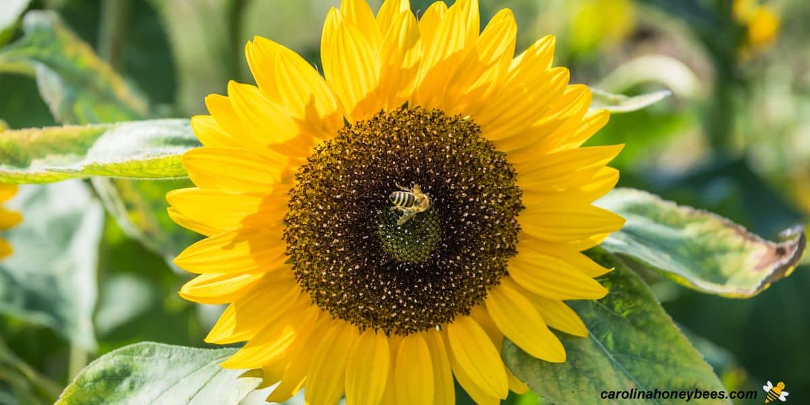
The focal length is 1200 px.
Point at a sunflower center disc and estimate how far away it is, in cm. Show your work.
Location: (410, 250)
Opposite edges: (295, 275), (511, 165)
Apparent size = √((511 − 295)² + (275 − 165)²) = 242 px
Actual size ≈ 7.9 cm
Distance from the camera = focal length × actual size / apparent size = 1200 × 7.9 / 242 = 39.2 cm
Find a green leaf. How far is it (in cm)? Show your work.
Location: (146, 213)
Opposite edges: (94, 177), (187, 246)
Apparent size = √((187 − 94)² + (246 − 177)²) = 116 px
Actual size ≈ 4.3 cm
Distance from the camera = focal length × actual size / apparent size = 1200 × 4.3 / 116 = 44.5 cm
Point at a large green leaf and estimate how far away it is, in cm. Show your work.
Location: (698, 246)
Opposite edges: (596, 203), (790, 271)
Apparent size = √((790 − 596)² + (271 − 203)²) = 206 px
Actual size ≈ 6.9 cm
Distance from the camera = focal length × actual size / apparent size = 1200 × 6.9 / 206 = 40.2 cm
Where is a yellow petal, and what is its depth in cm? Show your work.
Location: (228, 208)
Opposite edges: (166, 199), (284, 213)
Apparent size = √((284 − 166)² + (213 − 199)²) = 119 px
Actual size ≈ 3.7 cm
Distance from the camera = focal length × actual size / apparent size = 1200 × 3.7 / 119 = 37.3 cm
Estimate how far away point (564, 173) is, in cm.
37.4
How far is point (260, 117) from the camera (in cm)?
36.1
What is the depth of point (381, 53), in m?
0.360
